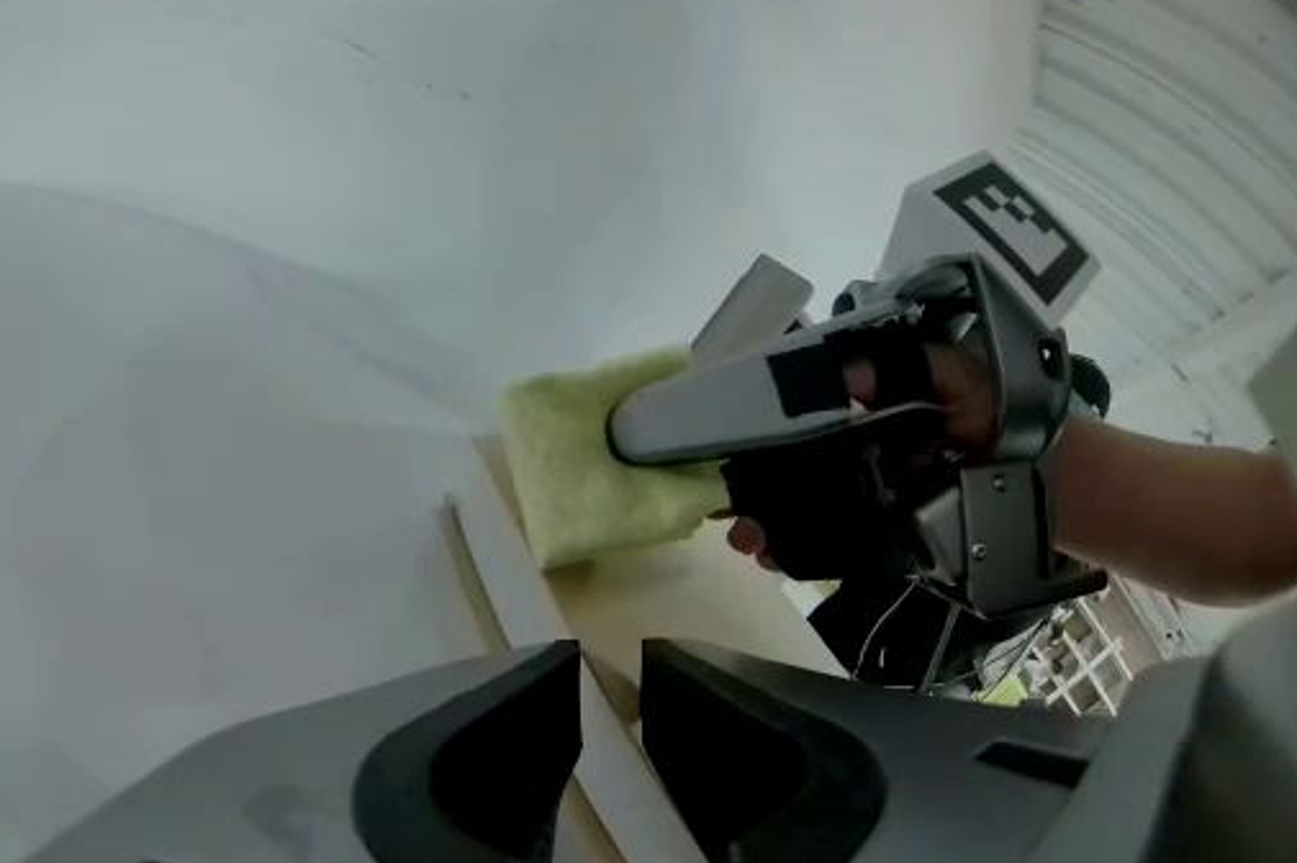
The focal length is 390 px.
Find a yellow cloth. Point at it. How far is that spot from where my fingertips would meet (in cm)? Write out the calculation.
Where the fingertips would meet: pixel (629, 630), depth ≈ 11.0 cm
Yellow cloth: pixel (586, 502), depth ≈ 13.4 cm
Forward = object depth − fingertip depth = 13.4 − 11.0 = 2.4 cm
Right of the fingertips ≈ -1.4 cm
Down from the fingertips ≈ -3.6 cm
Distance = √(forward² + right² + down²) = √(2.4² + (-1.4)² + (-3.6)²) = 4.5 cm
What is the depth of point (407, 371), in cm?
23.5
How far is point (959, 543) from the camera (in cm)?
9.6
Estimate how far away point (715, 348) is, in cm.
72.2
